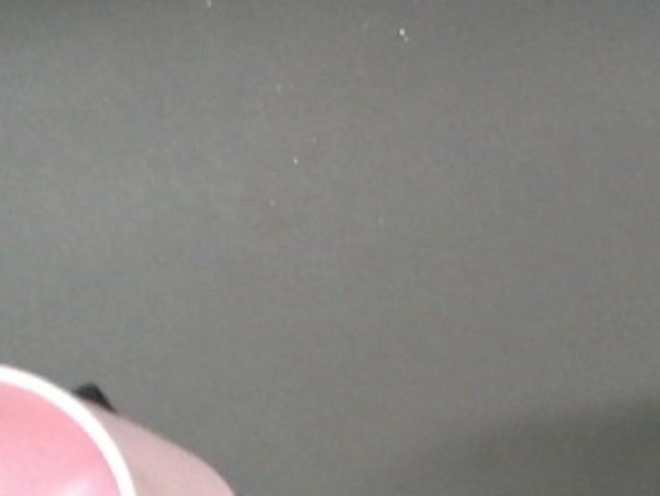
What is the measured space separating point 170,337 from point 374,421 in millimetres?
115

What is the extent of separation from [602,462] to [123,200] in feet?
0.916

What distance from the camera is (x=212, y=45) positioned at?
1.638 ft

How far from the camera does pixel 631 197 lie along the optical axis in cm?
45.0

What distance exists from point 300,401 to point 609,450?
15.7 cm

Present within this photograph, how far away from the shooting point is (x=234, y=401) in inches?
19.65

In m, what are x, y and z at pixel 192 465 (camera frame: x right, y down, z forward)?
(-0.029, 0.046, 0.207)

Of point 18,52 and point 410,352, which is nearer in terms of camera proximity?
point 410,352

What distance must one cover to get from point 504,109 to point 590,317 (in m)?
0.111

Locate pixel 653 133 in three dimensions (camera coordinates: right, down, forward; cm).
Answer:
(15.8, -5.6, 44.7)

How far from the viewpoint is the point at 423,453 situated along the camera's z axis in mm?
476

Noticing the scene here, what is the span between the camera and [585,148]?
0.455m

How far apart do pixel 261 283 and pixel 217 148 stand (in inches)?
2.89

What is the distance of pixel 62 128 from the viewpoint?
52.0 centimetres

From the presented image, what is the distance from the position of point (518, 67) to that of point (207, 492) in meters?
0.315

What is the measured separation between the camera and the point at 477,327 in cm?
46.9

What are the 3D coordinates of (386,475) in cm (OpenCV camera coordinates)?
(2.9, 11.4, 48.0)

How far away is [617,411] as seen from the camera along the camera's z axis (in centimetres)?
45.3

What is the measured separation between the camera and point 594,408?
0.455 meters
